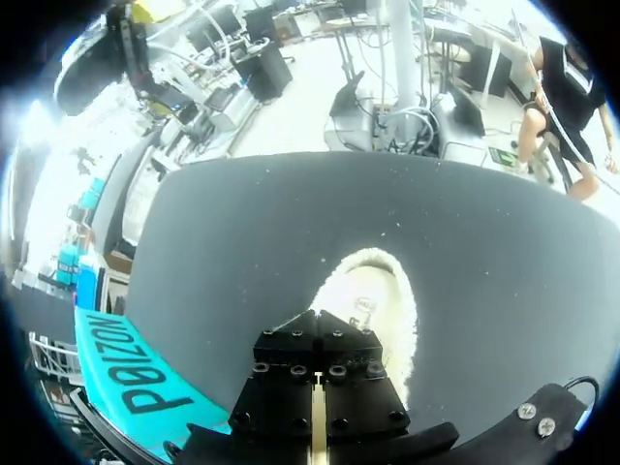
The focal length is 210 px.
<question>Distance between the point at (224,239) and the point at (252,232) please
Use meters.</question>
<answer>Around 0.049 m, point to point.</answer>
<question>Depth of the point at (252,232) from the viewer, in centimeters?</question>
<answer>25.0 cm or so.</answer>
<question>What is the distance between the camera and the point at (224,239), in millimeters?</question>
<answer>263 mm or so.</answer>
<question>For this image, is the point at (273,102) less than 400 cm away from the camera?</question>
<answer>yep</answer>
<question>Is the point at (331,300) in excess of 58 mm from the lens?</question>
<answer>yep</answer>
